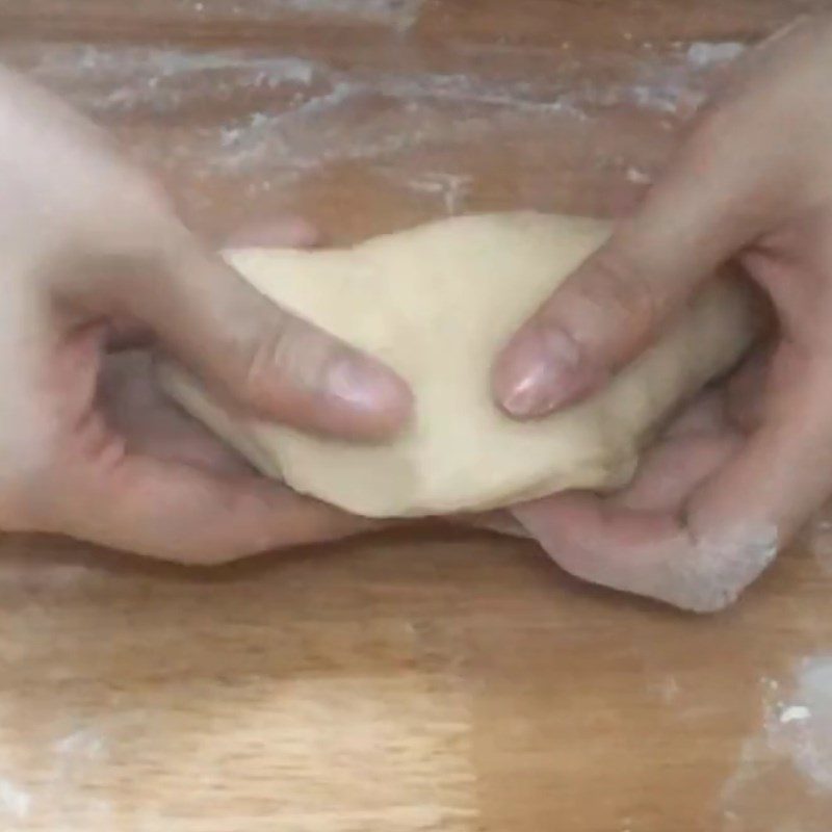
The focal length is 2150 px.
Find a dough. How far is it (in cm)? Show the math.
Pixel: (449, 367)
Edge pixels: (162, 380), (749, 342)
Apparent size = sqrt((749 - 162)^2 + (380 - 342)^2) = 588 px
Physical size ≈ 13.5 cm
Depth = focal length * physical size / apparent size = 2150 * 13.5 / 588 = 49.4 cm
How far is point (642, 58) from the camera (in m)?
0.60
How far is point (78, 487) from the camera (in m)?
0.49
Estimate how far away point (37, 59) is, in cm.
58.6
